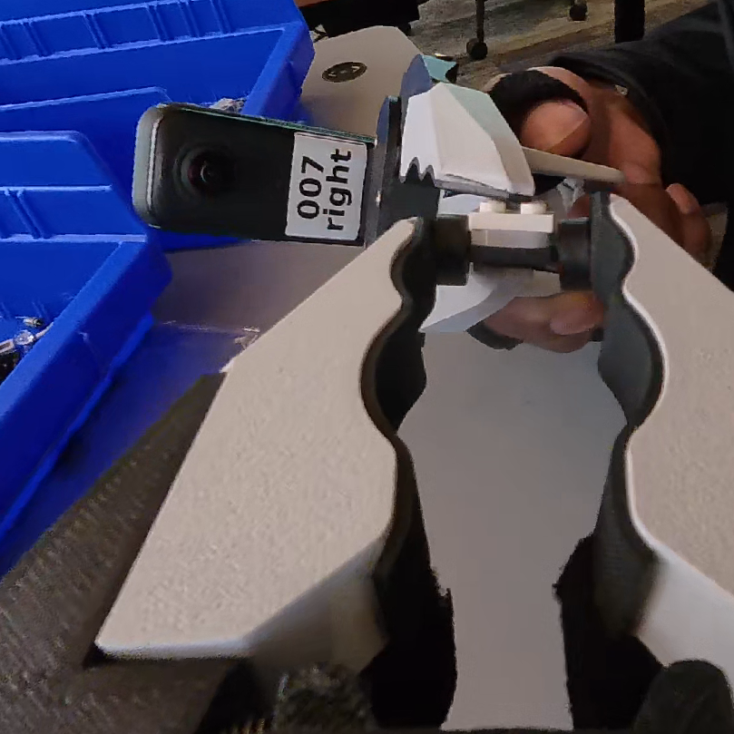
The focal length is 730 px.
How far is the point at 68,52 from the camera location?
22.31 inches

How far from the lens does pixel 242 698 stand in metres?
0.070

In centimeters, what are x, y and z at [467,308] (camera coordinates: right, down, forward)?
(2.4, -1.4, 16.4)

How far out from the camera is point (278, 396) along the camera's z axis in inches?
3.68

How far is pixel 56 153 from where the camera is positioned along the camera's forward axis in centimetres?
34.1

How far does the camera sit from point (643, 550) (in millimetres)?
69

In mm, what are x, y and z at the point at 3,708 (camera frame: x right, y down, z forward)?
(-28, 26, 69)

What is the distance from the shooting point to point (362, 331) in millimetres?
102

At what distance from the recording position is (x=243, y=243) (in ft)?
1.442

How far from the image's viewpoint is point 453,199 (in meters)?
0.152

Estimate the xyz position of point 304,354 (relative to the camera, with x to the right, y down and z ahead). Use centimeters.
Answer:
(-0.7, -0.3, 9.9)

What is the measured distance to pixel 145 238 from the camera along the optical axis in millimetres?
360
